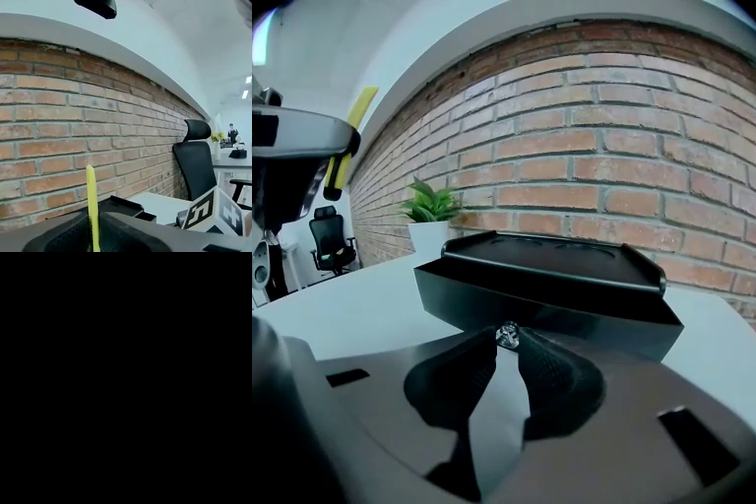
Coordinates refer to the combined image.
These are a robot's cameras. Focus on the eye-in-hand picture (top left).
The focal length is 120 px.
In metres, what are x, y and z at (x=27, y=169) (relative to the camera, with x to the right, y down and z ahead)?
(-0.295, 0.121, 0.263)

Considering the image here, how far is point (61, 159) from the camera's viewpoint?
0.35 m

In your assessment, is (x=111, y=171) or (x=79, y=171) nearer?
(x=79, y=171)

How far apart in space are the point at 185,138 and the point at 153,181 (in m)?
0.52

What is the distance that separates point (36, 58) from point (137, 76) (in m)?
0.61

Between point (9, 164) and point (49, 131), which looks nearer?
point (9, 164)

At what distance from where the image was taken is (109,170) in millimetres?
486

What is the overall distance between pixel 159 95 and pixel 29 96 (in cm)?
90.8

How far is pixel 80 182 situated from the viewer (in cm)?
37.6

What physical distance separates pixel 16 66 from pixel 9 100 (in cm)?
14.6

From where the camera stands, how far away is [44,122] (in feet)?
1.13

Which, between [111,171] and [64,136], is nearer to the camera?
[64,136]

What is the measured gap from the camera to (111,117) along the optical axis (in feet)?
1.85

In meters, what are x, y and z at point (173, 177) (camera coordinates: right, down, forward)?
(0.414, 0.406, 0.949)

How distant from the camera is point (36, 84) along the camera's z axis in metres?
0.35

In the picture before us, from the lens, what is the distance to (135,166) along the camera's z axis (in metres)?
0.62

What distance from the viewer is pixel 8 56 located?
294 mm

